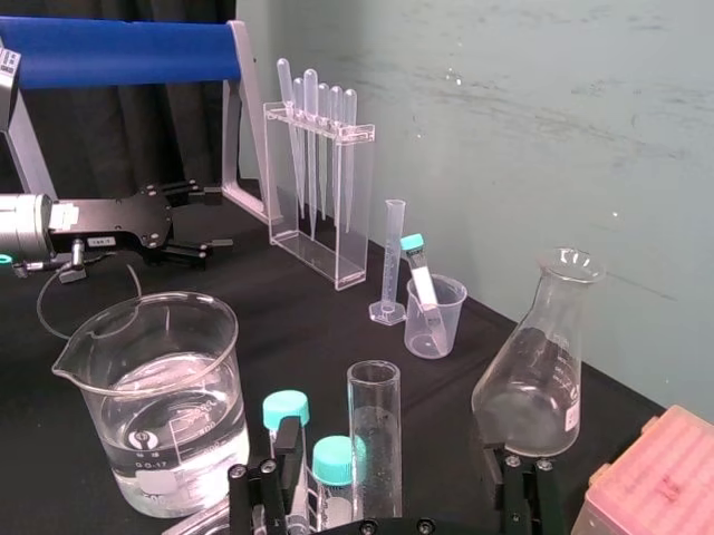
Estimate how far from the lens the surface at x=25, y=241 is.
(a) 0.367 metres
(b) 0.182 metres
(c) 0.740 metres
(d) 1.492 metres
(a) 0.367 metres
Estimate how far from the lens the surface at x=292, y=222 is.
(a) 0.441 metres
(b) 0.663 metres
(b) 0.663 metres
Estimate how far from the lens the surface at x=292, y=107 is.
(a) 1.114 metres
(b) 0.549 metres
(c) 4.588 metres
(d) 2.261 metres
(b) 0.549 metres
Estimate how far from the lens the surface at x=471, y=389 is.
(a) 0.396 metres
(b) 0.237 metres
(a) 0.396 metres
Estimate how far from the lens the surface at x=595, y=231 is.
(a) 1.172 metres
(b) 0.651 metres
(b) 0.651 metres
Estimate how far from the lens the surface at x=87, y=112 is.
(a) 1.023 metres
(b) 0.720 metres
(a) 1.023 metres
